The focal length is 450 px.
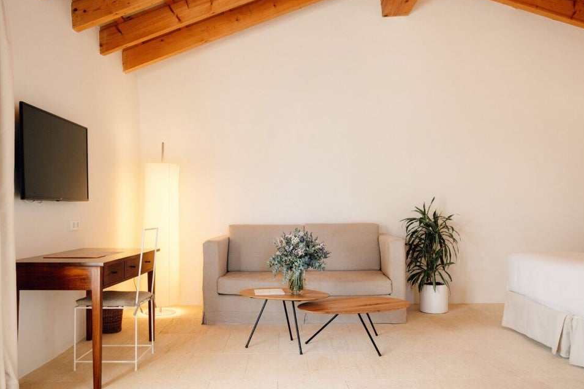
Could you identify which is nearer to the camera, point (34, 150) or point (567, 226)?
point (34, 150)

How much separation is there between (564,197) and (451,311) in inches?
79.1

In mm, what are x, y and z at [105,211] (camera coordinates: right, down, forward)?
(-1824, 171, 4420)

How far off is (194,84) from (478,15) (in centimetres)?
348

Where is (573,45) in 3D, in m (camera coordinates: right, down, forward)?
(3.35, -1.77, 5.42)

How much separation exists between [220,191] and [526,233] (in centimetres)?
362

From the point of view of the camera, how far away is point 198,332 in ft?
13.5

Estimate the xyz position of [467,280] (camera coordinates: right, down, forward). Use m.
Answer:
(2.04, 0.99, 5.27)

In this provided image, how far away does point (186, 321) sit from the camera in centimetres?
450

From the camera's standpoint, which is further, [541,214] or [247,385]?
[541,214]

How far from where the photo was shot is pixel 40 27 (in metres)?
3.35

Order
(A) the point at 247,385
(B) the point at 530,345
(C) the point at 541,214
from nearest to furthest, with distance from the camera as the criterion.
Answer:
(A) the point at 247,385
(B) the point at 530,345
(C) the point at 541,214

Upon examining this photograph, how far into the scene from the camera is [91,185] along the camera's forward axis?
4139mm

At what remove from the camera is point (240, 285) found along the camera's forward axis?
4331 mm

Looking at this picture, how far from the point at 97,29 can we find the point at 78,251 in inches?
85.4

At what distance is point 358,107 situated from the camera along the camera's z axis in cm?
538

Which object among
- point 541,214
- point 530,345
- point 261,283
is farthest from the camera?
point 541,214

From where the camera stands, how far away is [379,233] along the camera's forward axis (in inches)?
206

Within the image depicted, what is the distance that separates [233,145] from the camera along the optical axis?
5.36 meters

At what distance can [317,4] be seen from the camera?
5.43 meters

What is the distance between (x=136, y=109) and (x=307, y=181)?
85.8 inches

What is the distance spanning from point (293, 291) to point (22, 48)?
2.64 metres

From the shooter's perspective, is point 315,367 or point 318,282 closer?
point 315,367
